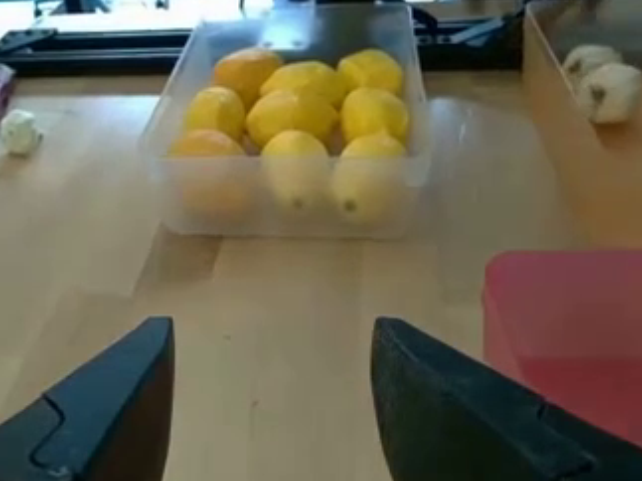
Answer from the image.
Taking the point at [223, 291] as the closer one, how much farther is the point at [199, 26] in centimeters?
Answer:
17.6
Guess how far the point at [173, 203] is from the lens. In centimeters, please.
Answer:
41.9
From this vantage point, how far off is the point at [0, 376] in centimeters?
Answer:
34.2
Q: distance between the point at [199, 26] and the point at [539, 237] in centimeters?
Answer:
34.1
In this picture, how far from the camera is the point at [641, 442] in centimeters?
Answer:
32.1
Measure how far the point at [223, 291] and the point at [173, 203] are from each other. In centimeters, please.
Answer:
7.1
Can you tell how far the point at [539, 237] is from the camera in centimeters?
Answer:
43.5
